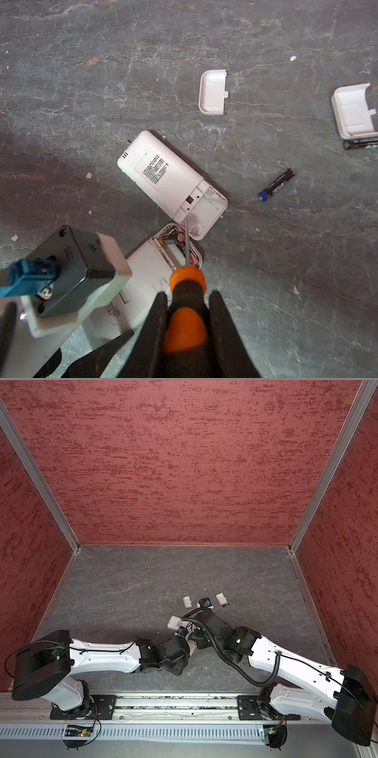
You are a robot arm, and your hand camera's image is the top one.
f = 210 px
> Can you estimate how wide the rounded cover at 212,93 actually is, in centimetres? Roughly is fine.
4
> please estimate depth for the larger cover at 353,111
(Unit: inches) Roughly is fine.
9
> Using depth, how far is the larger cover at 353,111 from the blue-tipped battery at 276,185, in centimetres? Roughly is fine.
12
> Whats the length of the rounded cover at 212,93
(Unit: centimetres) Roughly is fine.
6
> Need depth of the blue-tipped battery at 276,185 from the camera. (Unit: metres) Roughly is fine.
0.22
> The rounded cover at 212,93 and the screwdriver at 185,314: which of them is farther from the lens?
rounded cover
